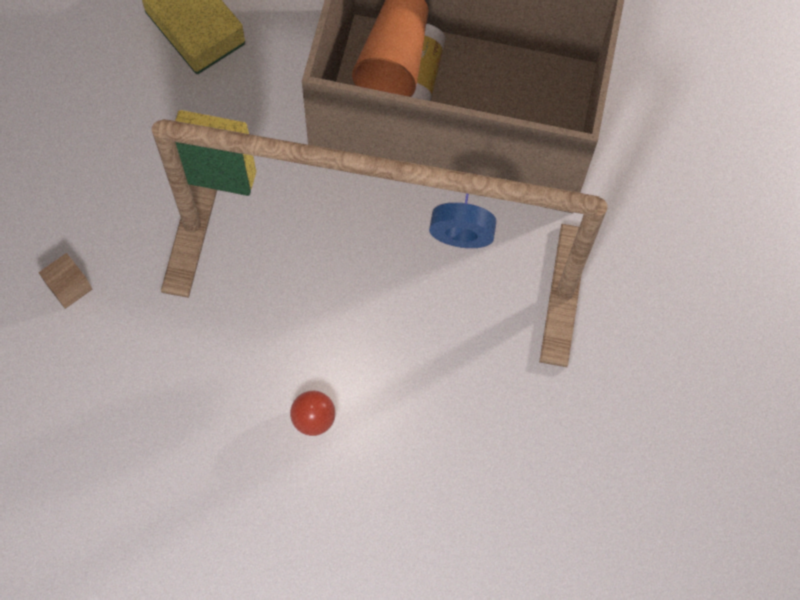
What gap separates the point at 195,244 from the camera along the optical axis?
140.8 centimetres

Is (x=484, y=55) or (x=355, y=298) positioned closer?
(x=355, y=298)

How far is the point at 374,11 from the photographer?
1.510 meters

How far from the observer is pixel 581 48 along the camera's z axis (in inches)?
58.56

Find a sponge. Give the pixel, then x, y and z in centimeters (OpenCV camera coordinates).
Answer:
[216, 161], at (-17.6, -13.3, 125.5)

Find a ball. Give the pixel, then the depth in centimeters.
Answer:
(312, 413), 130.8 centimeters

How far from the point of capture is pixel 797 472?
134.3 centimetres

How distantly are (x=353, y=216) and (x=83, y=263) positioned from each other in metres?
0.297

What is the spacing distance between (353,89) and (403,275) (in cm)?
22.1

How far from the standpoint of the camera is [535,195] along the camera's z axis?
3.894ft

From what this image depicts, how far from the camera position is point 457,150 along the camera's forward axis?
4.479ft

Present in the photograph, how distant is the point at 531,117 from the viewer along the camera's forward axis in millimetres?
1481

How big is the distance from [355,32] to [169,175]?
0.346 meters

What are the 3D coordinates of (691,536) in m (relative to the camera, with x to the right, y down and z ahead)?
(0.294, 0.239, 1.317)

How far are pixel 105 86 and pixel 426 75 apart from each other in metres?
0.368

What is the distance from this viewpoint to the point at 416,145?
1375 mm

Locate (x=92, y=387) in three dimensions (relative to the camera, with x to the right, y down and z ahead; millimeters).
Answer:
(-321, 91, 1361)

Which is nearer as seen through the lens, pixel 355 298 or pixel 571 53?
pixel 355 298
